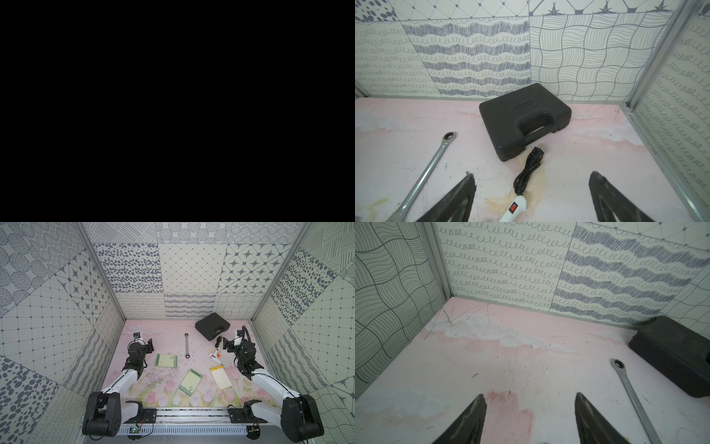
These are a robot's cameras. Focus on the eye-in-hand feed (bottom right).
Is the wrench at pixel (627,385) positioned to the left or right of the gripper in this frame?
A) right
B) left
A
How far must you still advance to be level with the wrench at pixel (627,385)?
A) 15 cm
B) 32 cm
A
